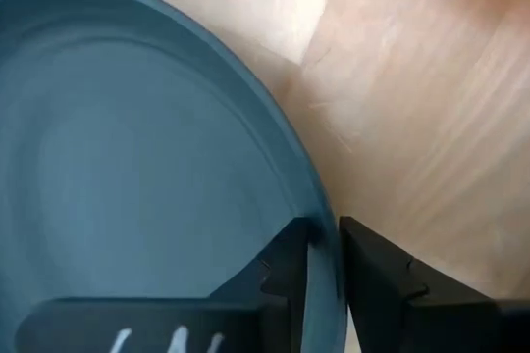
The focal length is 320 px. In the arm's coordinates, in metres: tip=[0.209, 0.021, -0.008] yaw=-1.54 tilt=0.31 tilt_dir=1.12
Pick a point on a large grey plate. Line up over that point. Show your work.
Large grey plate: pixel (145, 176)
Where the gripper would land: (320, 235)
Offset right in the image ≈ -0.073 m
Offset up in the image ≈ 0.016 m
Image right, in the arm's axes = (cos(yaw), sin(yaw)) = (cos(-1.54), sin(-1.54)) = (0.031, -1.000)
Image up, in the arm's axes = (-sin(yaw), cos(yaw)) = (1.000, 0.031)
Move = offset right × image right + offset up × image up = -0.073 × (0.031, -1.000) + 0.016 × (1.000, 0.031) = (0.014, 0.073) m
Target = tip + move = (0.209, 0.021) + (0.014, 0.073) = (0.223, 0.094) m
Length of the move = √(0.014² + 0.073²) = 0.074 m
Lined up before moving (within 0.02 m)? 0.074 ≥ 0.02, so no
